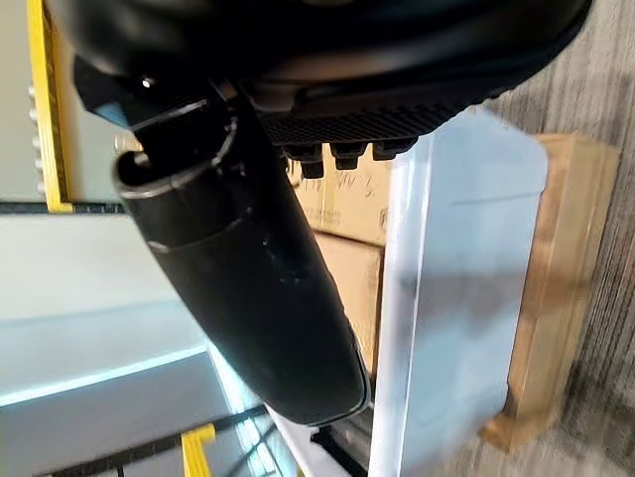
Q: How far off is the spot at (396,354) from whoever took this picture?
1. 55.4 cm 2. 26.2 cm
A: 2
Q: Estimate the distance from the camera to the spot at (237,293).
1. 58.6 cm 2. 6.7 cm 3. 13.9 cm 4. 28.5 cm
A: 2
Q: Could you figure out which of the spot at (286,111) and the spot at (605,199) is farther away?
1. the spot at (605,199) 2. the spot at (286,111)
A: 1
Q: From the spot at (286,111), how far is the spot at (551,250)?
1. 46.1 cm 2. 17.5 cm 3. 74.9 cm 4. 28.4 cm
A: 1
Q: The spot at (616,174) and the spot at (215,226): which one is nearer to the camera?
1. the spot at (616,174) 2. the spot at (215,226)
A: 2
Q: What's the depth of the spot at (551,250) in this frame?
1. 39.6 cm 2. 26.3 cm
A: 1
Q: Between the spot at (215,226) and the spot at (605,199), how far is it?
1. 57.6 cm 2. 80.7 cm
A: 1
